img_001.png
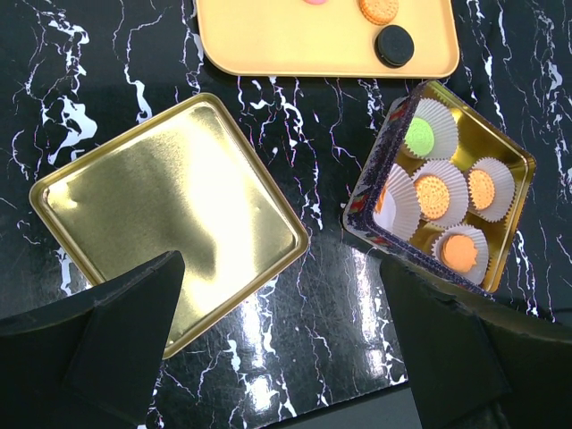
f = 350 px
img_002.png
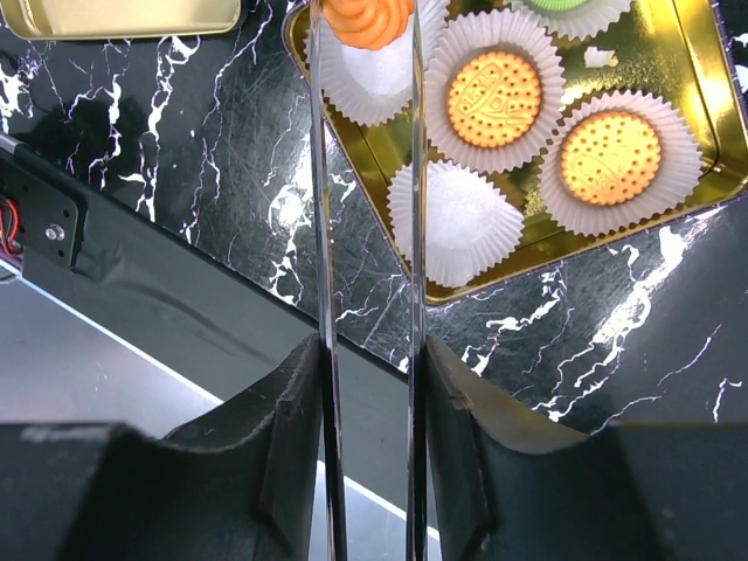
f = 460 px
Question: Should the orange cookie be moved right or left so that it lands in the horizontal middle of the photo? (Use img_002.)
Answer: Left

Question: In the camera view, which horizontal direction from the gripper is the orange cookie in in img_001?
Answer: Right

